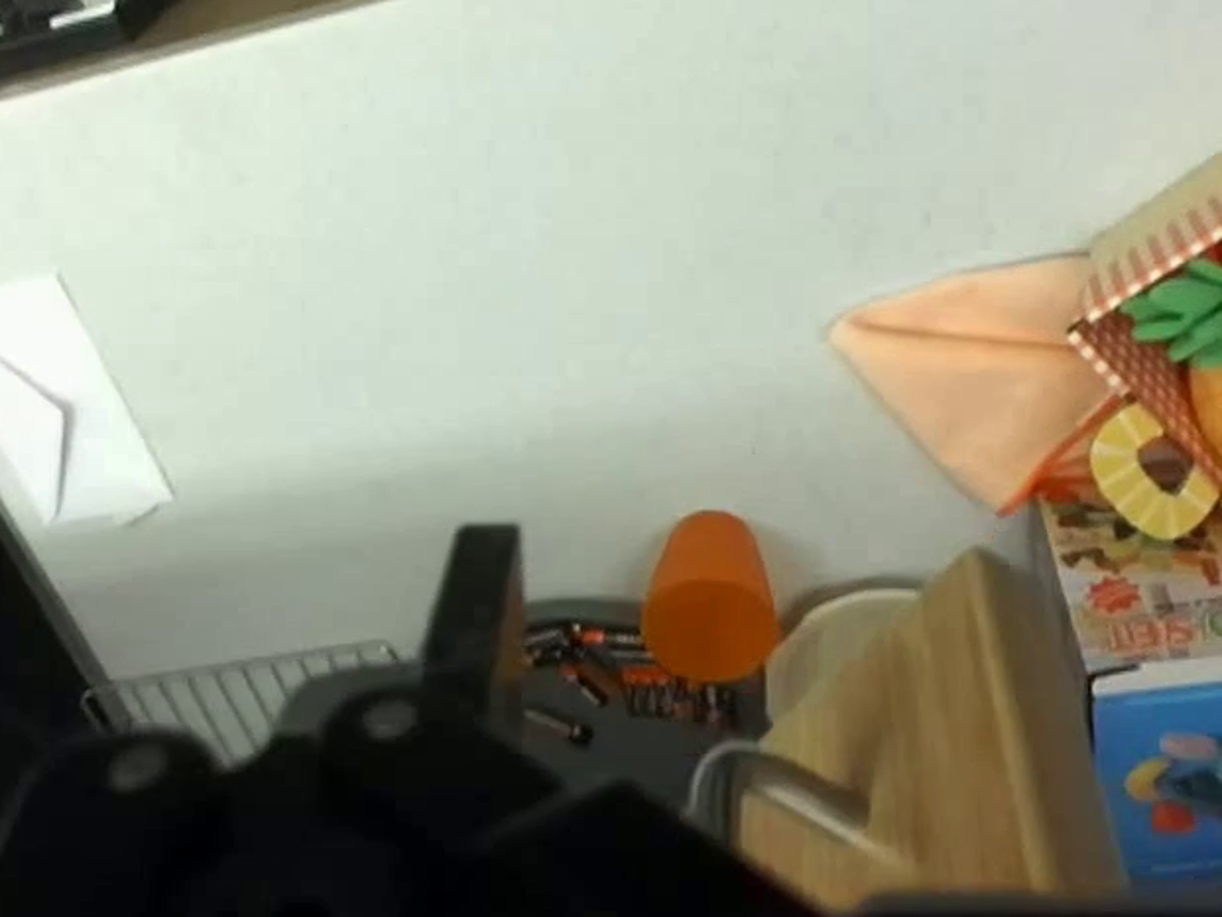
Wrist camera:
From the image, the width of the orange plastic cup at pixel x=707, y=605 is estimated at 0.071 metres.
By my estimate, the orange plastic cup at pixel x=707, y=605 is 0.819 metres from the camera.
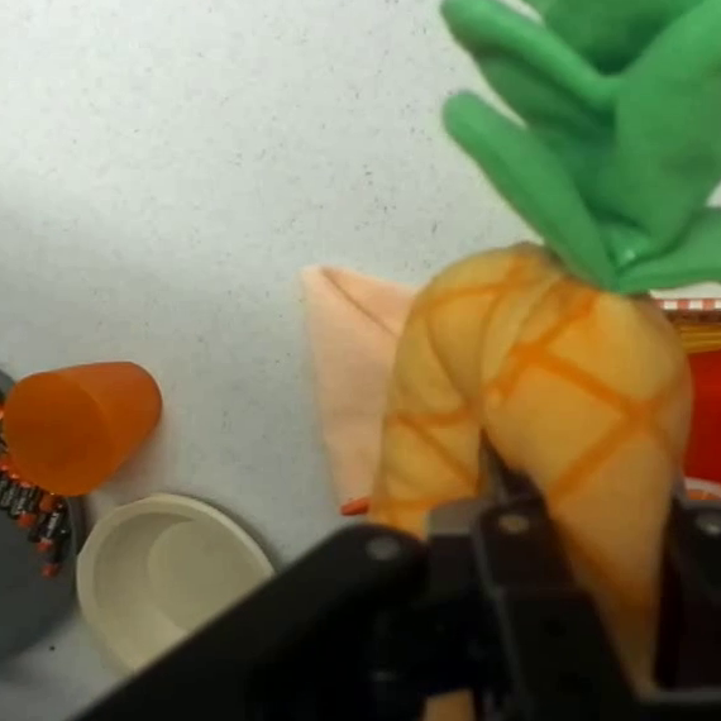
From the image, the width of the orange cup is estimated at 0.097 metres.
By my estimate, the orange cup is 0.556 metres from the camera.
